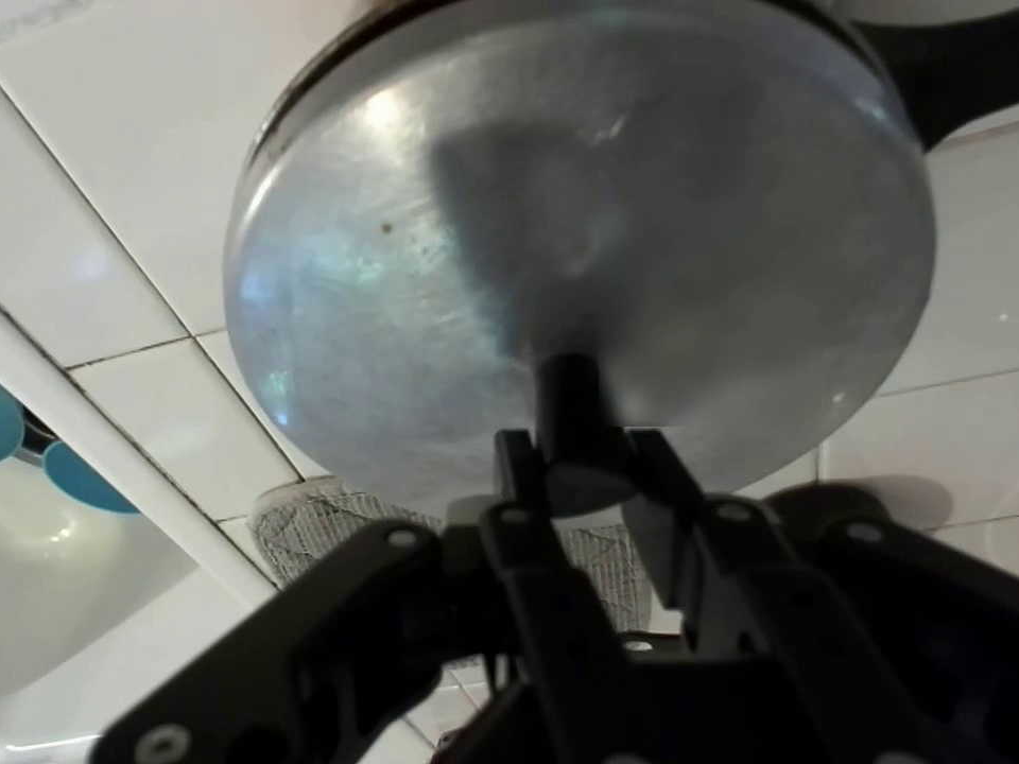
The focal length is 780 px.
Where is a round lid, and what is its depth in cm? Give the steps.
Pixel: (602, 178)
Endpoints: (225, 276), (932, 216)
Size in the image = sqrt((932 - 225)^2 + (276 - 216)^2) = 710 px
Real size ≈ 13.9 cm
Distance = focal length * real size / size in the image = 780 * 13.9 / 710 = 15.3 cm
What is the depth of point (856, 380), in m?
0.179
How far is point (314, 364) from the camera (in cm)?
17.8
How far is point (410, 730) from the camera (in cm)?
58.1
